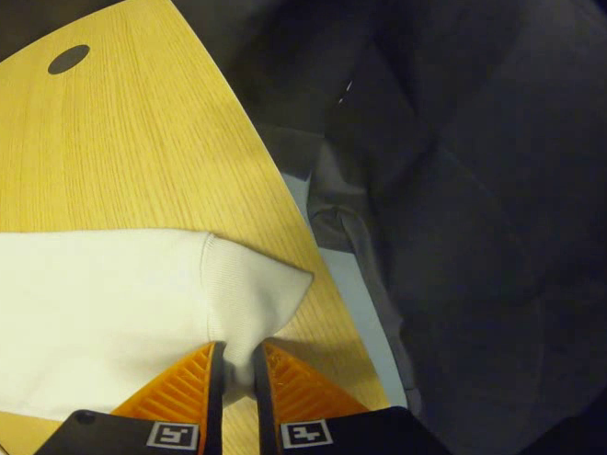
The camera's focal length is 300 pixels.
Operator: how about pixel (x=159, y=402), is it farther than 16cm from the camera
Robot: Nope
Operator: Distance from the sleeve @ (x=62, y=315) to pixel (x=159, y=402), in cm?
Robot: 11.1cm
Operator: Find the real distance, not the image one, between pixel (x=178, y=63) and the table @ (x=126, y=140). (in cm)
Robot: 10.1cm
Operator: Depth to the table @ (x=126, y=140), please. (in cm)
Robot: 17.7cm
Operator: checking depth order, the sleeve @ (x=62, y=315) or pixel (x=346, y=201) nearer the camera?
Robot: The sleeve @ (x=62, y=315)
Operator: Compute the depth of pixel (x=178, y=63) in camera coordinates. (in cm)
Robot: 20.7cm
Operator: Tell me how far into the scene pixel (x=223, y=185) sits, measured from the camera. (in cm)
Robot: 17.3cm
